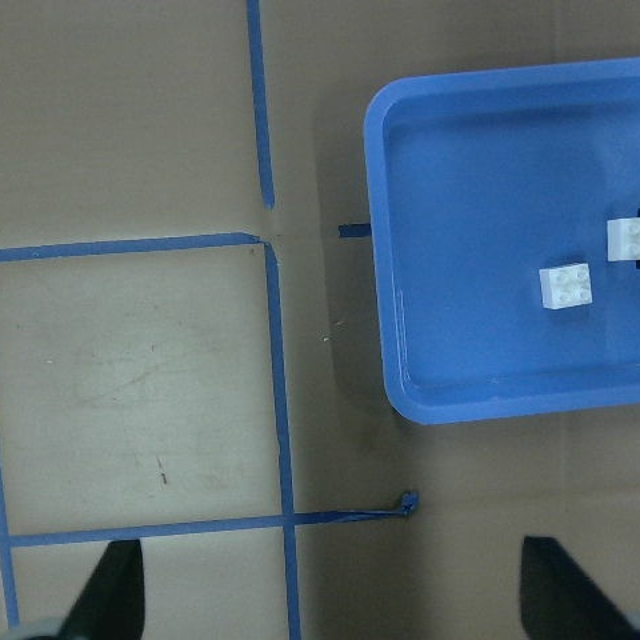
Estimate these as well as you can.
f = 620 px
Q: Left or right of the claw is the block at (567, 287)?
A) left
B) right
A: B)
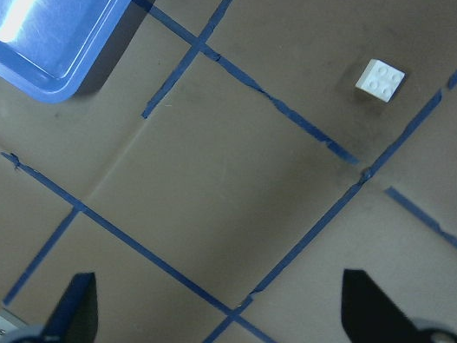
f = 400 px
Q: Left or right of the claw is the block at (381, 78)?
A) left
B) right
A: B)
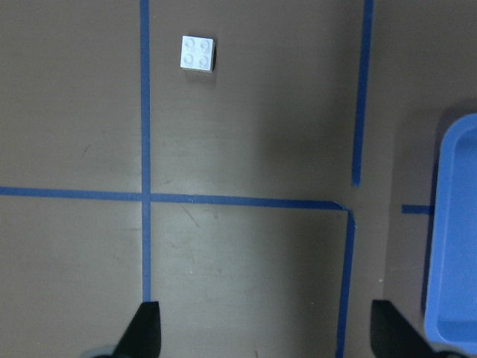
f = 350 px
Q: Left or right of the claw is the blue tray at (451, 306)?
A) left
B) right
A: B)
